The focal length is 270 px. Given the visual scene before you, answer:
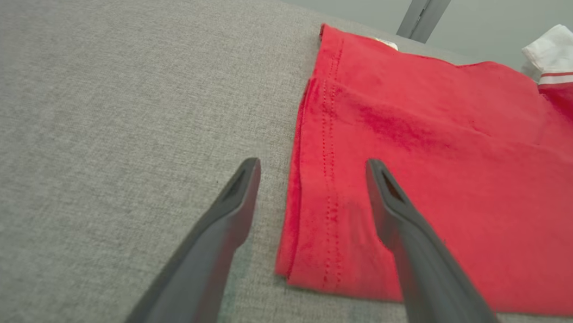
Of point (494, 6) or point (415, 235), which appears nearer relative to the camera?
point (415, 235)

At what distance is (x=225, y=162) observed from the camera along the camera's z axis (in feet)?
0.449

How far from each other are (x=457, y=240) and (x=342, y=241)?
0.060 metres

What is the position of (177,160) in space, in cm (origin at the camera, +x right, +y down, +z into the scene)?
(-5.3, -0.1, 13.3)

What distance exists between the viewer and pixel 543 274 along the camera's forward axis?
120mm

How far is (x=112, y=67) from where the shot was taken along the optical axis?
167mm

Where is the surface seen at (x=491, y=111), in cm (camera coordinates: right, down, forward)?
(16.6, -4.0, 19.6)

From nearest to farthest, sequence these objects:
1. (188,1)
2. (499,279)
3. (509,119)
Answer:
(499,279), (509,119), (188,1)

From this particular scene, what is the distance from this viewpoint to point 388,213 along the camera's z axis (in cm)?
8.0

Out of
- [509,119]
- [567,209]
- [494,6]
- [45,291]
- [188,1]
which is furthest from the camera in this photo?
[494,6]

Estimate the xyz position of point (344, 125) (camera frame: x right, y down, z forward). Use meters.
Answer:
(0.036, -0.022, 0.157)

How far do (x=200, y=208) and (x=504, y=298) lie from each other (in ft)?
0.471

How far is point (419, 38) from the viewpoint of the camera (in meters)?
0.569

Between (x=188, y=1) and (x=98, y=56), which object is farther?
(x=188, y=1)

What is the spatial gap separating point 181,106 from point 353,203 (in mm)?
110

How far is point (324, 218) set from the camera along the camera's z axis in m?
0.119

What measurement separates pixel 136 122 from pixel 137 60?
0.058 meters

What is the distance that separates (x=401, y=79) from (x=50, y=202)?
0.759ft

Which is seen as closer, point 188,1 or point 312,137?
point 312,137

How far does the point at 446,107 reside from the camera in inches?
7.66

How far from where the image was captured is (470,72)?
0.775ft

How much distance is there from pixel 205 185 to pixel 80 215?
0.050 m

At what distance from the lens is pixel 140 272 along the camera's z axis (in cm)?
10.2
